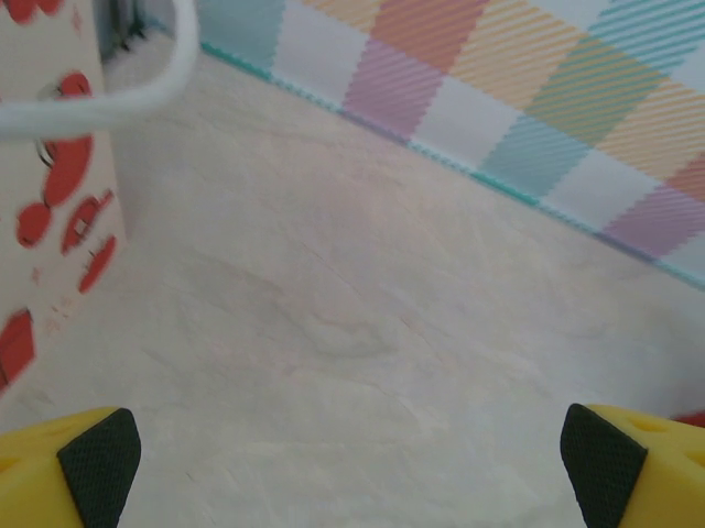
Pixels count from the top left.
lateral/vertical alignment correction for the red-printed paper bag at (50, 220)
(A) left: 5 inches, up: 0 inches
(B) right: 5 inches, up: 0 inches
A
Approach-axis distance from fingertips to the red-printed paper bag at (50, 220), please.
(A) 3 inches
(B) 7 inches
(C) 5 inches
C
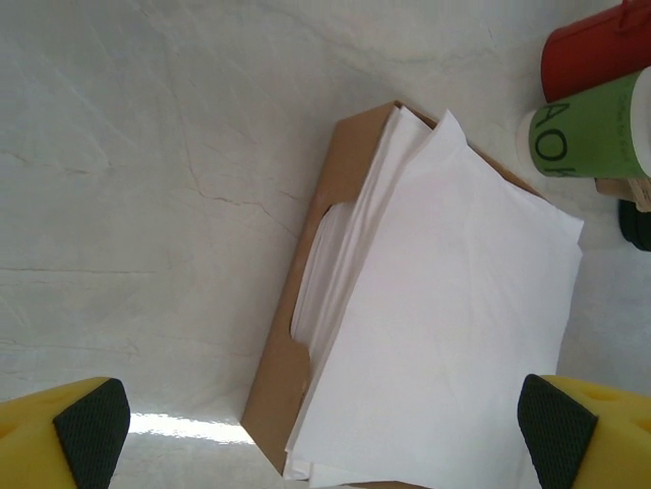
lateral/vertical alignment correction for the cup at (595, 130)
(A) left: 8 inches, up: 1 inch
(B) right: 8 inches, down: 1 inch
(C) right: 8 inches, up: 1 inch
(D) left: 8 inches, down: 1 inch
C
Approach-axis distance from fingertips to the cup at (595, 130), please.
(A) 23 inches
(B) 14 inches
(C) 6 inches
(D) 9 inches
D
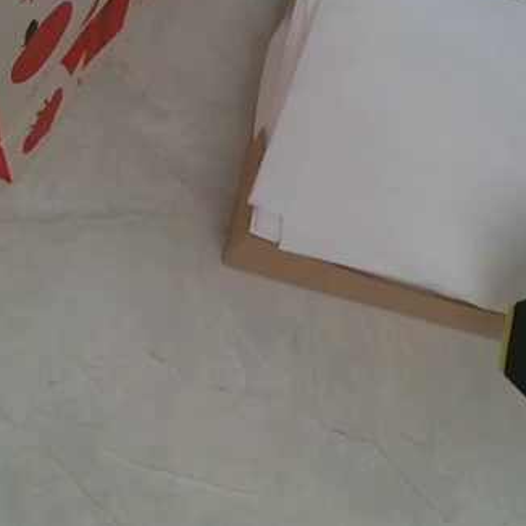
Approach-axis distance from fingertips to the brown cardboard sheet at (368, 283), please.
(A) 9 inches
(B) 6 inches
A
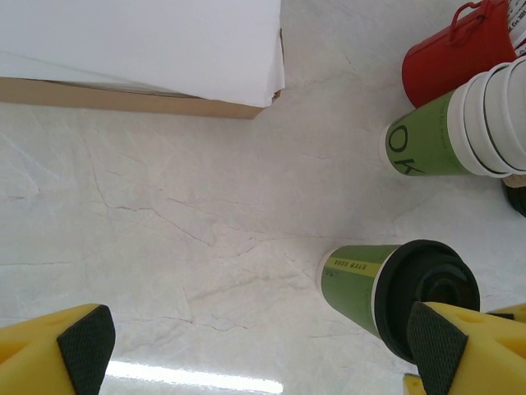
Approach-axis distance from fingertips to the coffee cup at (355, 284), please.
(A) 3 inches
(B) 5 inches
B
